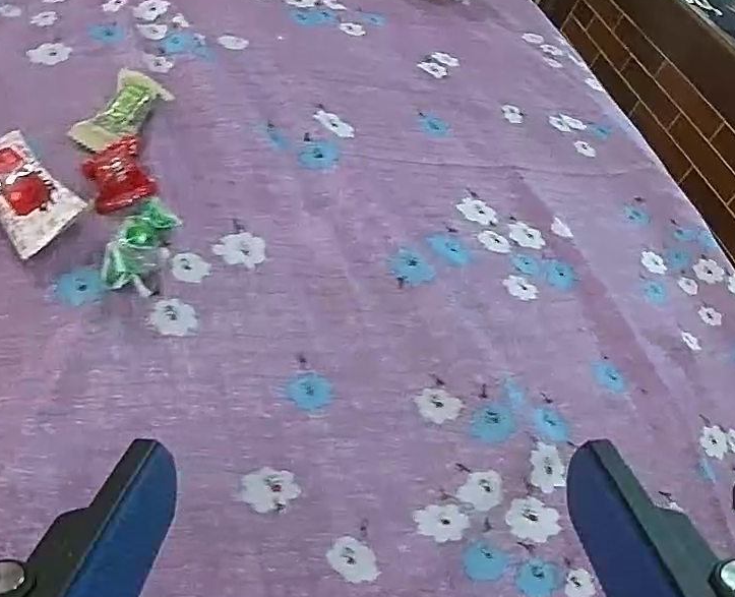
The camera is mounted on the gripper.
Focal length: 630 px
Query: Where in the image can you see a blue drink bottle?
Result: Not visible
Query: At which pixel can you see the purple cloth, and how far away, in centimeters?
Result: x=380, y=309, 29.4 cm
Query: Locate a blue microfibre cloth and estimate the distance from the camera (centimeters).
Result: Not in frame
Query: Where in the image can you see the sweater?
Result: No sweater visible
